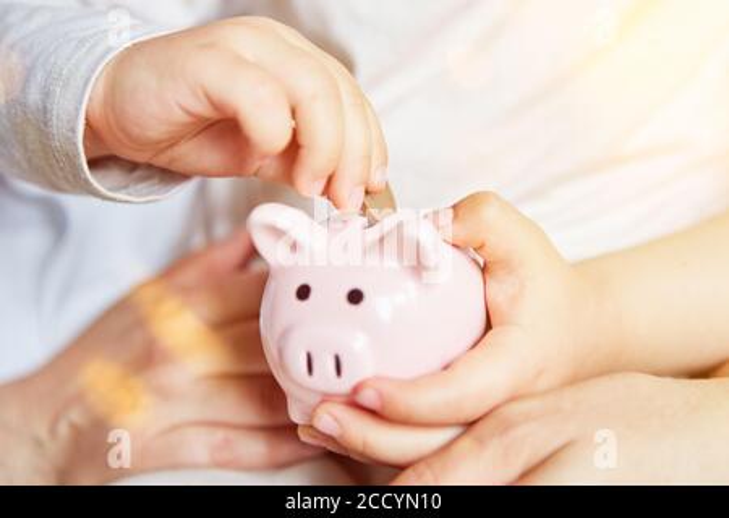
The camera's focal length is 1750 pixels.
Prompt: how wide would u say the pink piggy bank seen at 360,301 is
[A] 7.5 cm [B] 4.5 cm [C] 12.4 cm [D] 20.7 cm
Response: [A]

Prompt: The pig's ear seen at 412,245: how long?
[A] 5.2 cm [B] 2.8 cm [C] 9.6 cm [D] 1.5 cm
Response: [B]

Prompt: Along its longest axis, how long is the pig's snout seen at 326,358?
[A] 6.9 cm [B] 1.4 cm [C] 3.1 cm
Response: [C]

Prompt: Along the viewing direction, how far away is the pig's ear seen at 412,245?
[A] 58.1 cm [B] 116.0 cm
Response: [A]

